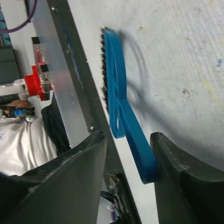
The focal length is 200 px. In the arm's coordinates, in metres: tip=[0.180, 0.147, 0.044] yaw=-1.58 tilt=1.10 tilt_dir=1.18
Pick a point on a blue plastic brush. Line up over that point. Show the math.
Blue plastic brush: at (114, 84)
Where the gripper would land: (129, 135)
Error right in the picture: about -0.052 m
Error up in the picture: about 0.019 m
Picture right, in the arm's axes = (cos(yaw), sin(yaw)) = (cos(-1.58), sin(-1.58)) = (-0.009, -1.000)
Picture up, in the arm's axes = (-sin(yaw), cos(yaw)) = (1.000, -0.009)
Move = error right * picture right + error up * picture up = -0.052 * (-0.009, -1.000) + 0.019 * (1.000, -0.009) = (0.019, 0.052) m
Goal = tip + move = (0.180, 0.147) + (0.019, 0.052) = (0.199, 0.199) m
Distance to move = sqrt(0.019^2 + 0.052^2) = 0.055 m
Lined up to begin with (within 0.02 m)? 0.055 >= 0.02, so no
